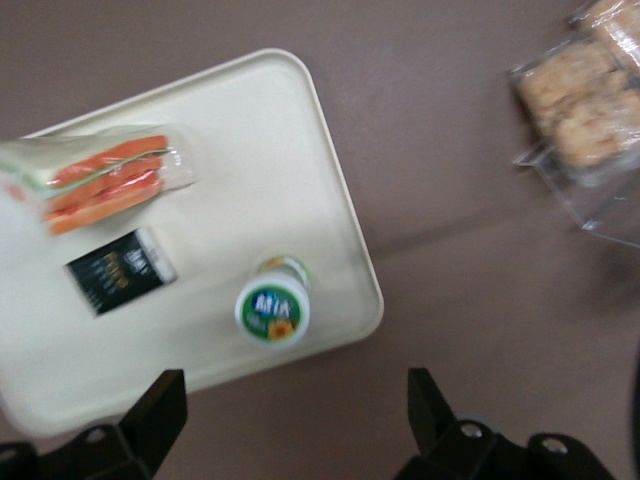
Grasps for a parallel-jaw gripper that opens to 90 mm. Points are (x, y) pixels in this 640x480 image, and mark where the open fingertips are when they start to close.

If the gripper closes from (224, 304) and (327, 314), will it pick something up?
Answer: Yes

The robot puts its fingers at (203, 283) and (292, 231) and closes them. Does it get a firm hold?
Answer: No

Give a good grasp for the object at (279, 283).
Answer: [[231, 284], [321, 316]]

